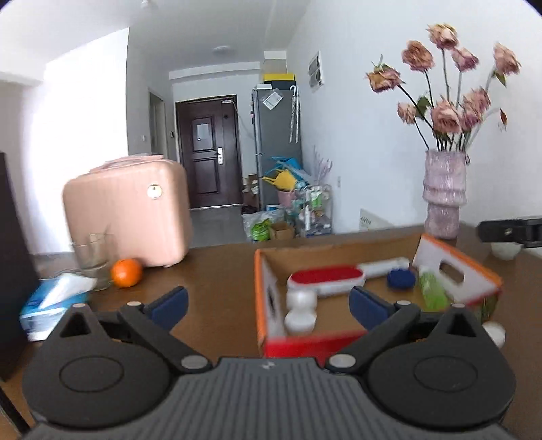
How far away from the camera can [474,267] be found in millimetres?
289

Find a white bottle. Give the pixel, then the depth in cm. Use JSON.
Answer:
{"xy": [300, 311], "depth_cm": 33.2}

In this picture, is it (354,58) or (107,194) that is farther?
(354,58)

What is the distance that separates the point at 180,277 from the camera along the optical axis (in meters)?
0.496

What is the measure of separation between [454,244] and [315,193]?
4.988ft

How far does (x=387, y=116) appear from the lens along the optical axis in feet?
3.809

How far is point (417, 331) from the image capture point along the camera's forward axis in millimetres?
79

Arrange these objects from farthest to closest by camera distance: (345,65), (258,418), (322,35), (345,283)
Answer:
(322,35), (345,65), (345,283), (258,418)

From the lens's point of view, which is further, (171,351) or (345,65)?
(345,65)

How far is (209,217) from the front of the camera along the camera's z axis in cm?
416.1

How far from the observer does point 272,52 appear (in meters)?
3.161

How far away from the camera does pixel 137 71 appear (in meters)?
2.412

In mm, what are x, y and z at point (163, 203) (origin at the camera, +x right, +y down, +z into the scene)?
(-218, -48, 486)

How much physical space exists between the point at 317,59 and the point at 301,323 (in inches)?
91.79

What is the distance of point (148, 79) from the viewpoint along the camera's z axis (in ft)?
9.178

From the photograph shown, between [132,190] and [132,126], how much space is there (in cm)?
260.8

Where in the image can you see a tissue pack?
[54,301]

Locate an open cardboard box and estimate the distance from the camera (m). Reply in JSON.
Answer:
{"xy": [263, 305], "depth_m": 0.269}

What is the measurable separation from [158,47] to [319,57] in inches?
93.70

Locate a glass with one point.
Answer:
[93,261]

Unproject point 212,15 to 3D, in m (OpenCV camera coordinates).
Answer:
(-0.651, -2.400, 2.067)
